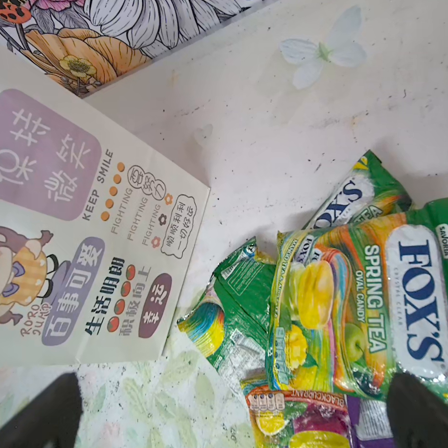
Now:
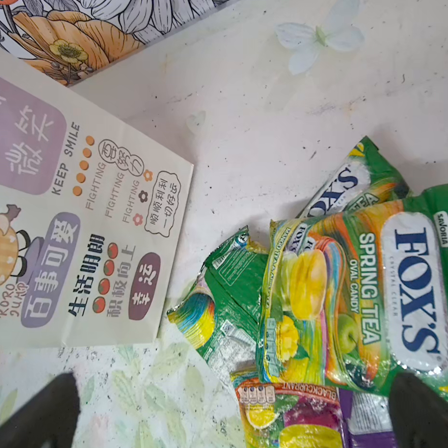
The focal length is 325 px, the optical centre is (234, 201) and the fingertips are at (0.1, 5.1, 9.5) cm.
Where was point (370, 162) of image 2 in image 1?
[373, 175]
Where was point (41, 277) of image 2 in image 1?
[64, 298]
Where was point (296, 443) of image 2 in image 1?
out of view
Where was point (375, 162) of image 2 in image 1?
[379, 175]
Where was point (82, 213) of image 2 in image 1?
[107, 238]
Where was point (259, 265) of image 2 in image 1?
[267, 276]
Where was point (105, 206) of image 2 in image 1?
[128, 229]
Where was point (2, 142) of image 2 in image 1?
[43, 170]
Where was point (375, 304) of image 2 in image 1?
[381, 314]
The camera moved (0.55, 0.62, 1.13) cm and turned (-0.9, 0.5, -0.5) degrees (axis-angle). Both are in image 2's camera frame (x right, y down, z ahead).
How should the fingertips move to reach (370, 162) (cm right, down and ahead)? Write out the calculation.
Same point in image 1: (373, 175)
Lens distortion: small
With the camera's turn undone = (373, 175) rotated by (0.9, -0.5, 0.5) degrees = (370, 171)
Shift in y = 171 − 162 = 9 px, too small to triangulate
Depth by eye ≈ 28.6 cm
Right of the camera = (x − centre x) × depth / focal length = (370 − 234) × 28.6 / 325 = 12.0 cm
Down from the camera = (y − centre y) × depth / focal length = (162 − 201) × 28.6 / 325 = -3.4 cm
Offset = (right, down, depth) − fingertips = (12.0, -3.4, 28.6) − (0.1, 5.1, 9.5) = (11.9, -8.5, 19.1) cm
If I closed now, would that point be between the fingertips? no
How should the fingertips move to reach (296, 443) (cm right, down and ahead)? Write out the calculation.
Same point in image 1: out of view, so can't triangulate
Depth by eye ≈ 24.6 cm
Right of the camera ≈ 4.7 cm
Down from the camera ≈ 17.1 cm
Offset = (right, down, depth) − fingertips = (4.7, 17.1, 24.6) − (0.1, 5.1, 9.5) = (4.6, 12.0, 15.1) cm
If I closed now, would that point be between the fingertips? no
